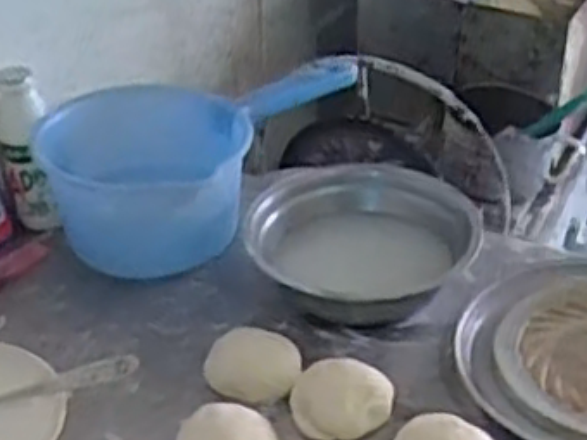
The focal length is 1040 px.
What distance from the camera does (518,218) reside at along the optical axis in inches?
49.83

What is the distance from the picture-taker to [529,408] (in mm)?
730

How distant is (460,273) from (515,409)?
0.586ft

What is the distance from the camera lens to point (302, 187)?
0.959 metres

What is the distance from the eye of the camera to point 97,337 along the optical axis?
2.710 ft

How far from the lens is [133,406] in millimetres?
759

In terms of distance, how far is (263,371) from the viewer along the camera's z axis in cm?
76.4

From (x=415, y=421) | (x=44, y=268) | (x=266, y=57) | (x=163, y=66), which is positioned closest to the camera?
(x=415, y=421)

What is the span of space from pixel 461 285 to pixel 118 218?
291 mm

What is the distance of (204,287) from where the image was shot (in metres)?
0.880

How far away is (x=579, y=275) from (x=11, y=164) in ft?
1.635

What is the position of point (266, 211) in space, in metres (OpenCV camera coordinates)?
(-0.022, -0.007, 0.868)

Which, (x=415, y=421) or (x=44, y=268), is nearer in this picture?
(x=415, y=421)

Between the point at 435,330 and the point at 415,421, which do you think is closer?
the point at 415,421

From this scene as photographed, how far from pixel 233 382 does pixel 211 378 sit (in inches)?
0.69

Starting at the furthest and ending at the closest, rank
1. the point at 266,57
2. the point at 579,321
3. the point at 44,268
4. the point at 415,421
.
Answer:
the point at 266,57 > the point at 44,268 > the point at 579,321 > the point at 415,421

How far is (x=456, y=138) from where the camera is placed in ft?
3.913

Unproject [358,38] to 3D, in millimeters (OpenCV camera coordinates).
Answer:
(88, -244, 1395)

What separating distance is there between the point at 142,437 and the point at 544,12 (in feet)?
3.132

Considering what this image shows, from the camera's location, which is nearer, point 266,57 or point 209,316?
point 209,316

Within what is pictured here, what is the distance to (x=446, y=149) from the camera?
121.5 cm

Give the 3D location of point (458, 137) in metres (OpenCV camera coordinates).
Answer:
(0.190, -0.095, 1.184)

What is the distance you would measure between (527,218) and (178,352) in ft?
1.980
